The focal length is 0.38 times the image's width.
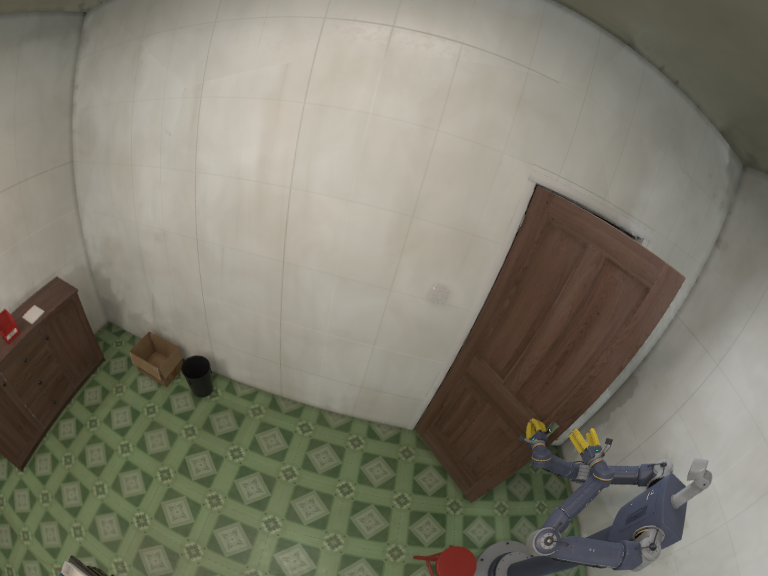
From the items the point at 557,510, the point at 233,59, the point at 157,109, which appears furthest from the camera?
the point at 157,109

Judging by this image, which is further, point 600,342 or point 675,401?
point 675,401

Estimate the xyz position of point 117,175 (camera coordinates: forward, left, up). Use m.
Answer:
(1.311, 1.798, 0.759)

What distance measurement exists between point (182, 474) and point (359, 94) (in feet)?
7.989

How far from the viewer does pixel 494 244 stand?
1349mm

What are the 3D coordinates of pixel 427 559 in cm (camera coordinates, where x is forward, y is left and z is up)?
(122.1, -25.9, -162.0)

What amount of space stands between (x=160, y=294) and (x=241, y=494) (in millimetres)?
1539

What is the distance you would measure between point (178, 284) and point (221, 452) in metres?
1.212

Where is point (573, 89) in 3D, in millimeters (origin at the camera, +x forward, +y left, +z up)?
(907, -838, 878)

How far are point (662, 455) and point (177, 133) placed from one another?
3593 mm

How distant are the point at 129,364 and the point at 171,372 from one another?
515 mm

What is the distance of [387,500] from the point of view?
1661mm

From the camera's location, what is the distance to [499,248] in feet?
4.450

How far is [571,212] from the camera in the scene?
3.493 ft

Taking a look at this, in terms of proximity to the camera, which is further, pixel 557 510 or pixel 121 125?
pixel 121 125

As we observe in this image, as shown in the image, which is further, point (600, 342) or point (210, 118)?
point (210, 118)

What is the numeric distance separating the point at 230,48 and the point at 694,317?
10.384ft

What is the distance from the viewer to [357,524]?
1.471 meters

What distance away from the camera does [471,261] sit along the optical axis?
1410 millimetres

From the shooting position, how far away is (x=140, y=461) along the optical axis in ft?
4.253

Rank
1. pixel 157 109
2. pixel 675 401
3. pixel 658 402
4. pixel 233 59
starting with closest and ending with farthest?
1. pixel 233 59
2. pixel 157 109
3. pixel 675 401
4. pixel 658 402

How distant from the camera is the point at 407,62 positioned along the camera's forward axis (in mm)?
969

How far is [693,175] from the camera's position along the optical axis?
3.047 ft
